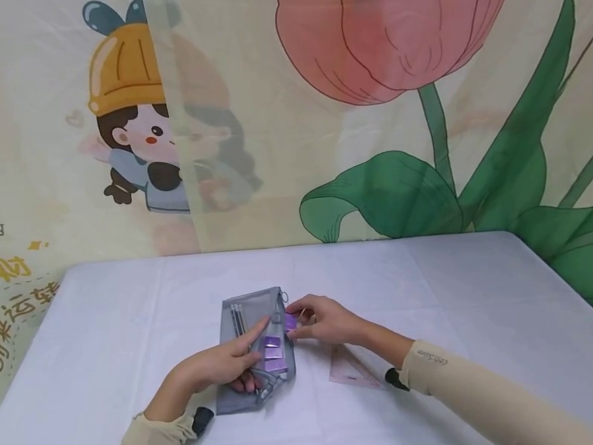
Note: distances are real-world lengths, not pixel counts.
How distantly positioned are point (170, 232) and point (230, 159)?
0.236 meters

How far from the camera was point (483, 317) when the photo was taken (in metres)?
0.632

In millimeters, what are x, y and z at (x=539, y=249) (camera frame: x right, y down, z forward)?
(517, 65, 797)

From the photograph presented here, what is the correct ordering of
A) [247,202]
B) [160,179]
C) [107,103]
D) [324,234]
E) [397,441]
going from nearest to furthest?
1. [397,441]
2. [107,103]
3. [160,179]
4. [247,202]
5. [324,234]

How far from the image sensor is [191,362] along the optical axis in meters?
0.430

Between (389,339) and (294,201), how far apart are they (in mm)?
321

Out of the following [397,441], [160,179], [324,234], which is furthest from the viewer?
[324,234]

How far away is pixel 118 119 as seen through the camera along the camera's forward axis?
0.533 m

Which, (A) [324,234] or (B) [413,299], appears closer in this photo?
(B) [413,299]

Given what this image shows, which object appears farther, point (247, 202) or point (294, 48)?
point (247, 202)

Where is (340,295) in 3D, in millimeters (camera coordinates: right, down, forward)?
(81, 153, 661)

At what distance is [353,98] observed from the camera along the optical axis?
0.533 meters

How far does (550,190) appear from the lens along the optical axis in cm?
74.0

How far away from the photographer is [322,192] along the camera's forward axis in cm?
65.9

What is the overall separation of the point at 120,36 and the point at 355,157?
39.2cm

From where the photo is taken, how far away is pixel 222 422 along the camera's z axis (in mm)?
467

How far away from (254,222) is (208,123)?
245 mm

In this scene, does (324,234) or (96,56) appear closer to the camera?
(96,56)

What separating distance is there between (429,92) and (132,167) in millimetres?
491

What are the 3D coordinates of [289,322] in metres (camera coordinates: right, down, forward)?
(-0.012, 0.187, 0.578)

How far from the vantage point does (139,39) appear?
44.8 cm

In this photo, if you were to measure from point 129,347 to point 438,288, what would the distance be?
0.574 meters

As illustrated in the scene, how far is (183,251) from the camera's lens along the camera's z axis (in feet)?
2.444
